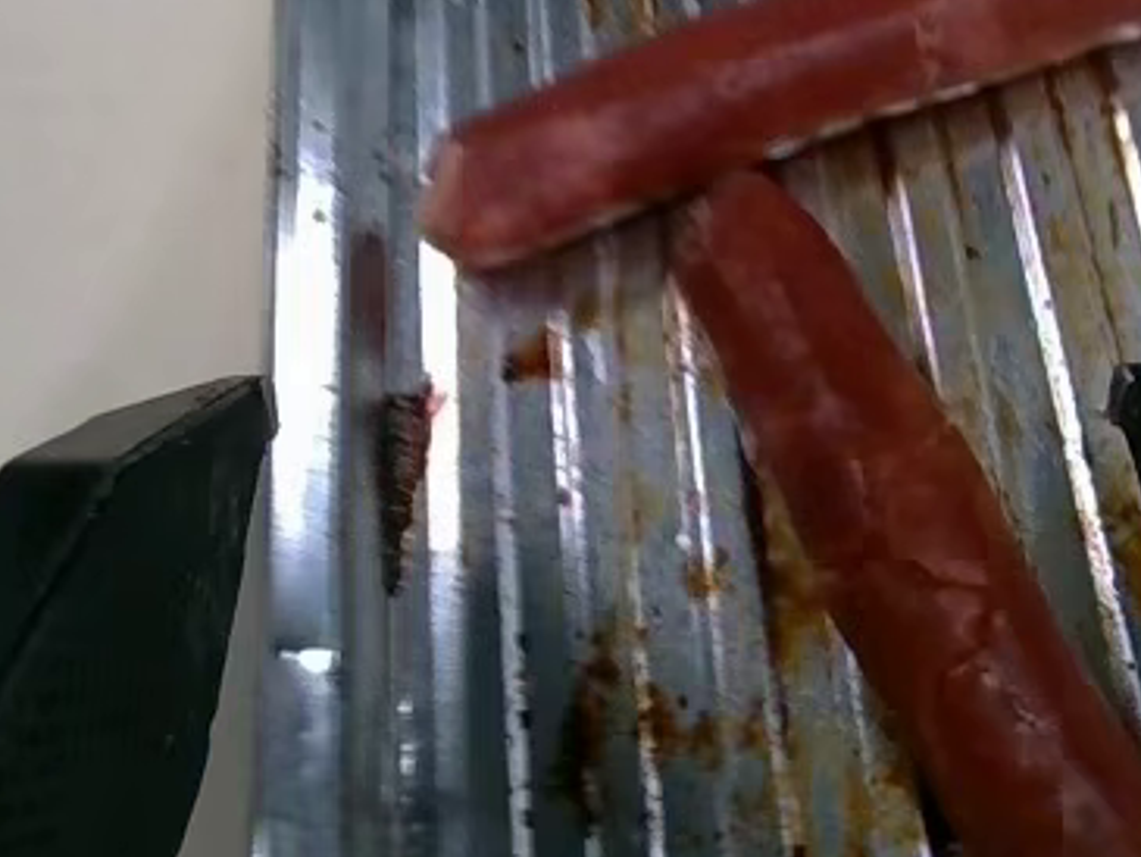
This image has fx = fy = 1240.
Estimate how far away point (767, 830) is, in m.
0.118
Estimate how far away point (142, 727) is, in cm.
7.3
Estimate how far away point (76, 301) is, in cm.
14.9
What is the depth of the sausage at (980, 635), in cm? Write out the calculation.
Real span ~ 1.8 cm
Edges: (879, 694), (1045, 599)
Span in pixels = sqrt((1045 - 879)**2 + (694 - 599)**2) = 191 px
Distance = focal length * real span / span in pixels = 1240 * 1.8 / 191 = 11.7 cm
